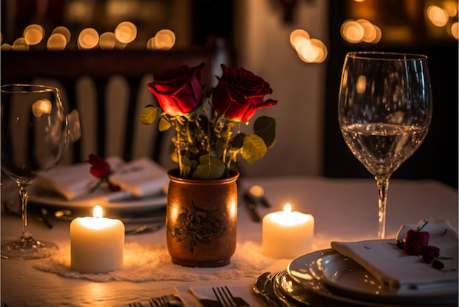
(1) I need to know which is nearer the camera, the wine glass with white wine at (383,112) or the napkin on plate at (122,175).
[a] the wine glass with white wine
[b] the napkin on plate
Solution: a
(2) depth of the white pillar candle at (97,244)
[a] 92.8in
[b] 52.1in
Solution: b
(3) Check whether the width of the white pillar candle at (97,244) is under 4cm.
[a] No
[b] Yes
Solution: a
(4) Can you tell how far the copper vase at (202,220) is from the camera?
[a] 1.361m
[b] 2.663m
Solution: a
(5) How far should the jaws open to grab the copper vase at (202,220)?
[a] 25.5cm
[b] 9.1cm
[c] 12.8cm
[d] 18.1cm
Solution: b
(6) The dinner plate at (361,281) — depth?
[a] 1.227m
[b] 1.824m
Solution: a
